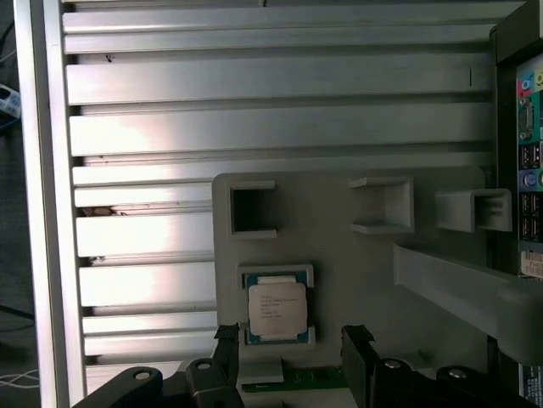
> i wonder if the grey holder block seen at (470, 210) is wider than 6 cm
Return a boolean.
false
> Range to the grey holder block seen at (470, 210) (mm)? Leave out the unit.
227
